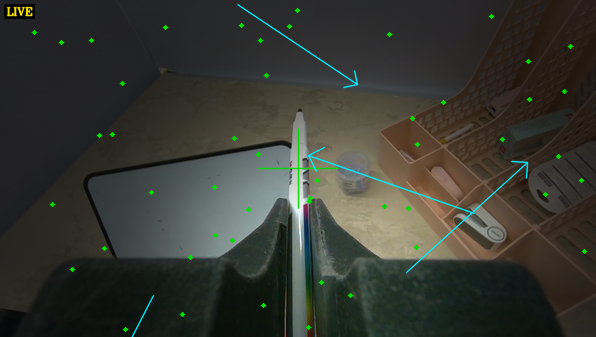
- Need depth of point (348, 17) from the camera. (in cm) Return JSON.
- {"result_cm": 61.2}
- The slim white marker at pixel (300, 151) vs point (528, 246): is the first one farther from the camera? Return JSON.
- {"result": false}
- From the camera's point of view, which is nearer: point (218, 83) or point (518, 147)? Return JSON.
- {"result": "point (518, 147)"}
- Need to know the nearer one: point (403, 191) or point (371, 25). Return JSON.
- {"result": "point (403, 191)"}
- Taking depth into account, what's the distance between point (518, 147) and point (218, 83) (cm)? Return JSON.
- {"result_cm": 70.6}
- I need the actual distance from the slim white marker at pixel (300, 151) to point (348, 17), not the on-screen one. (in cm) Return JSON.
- {"result_cm": 55.2}
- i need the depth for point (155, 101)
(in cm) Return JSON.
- {"result_cm": 83.5}
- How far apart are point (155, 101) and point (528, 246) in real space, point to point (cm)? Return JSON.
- {"result_cm": 87.7}
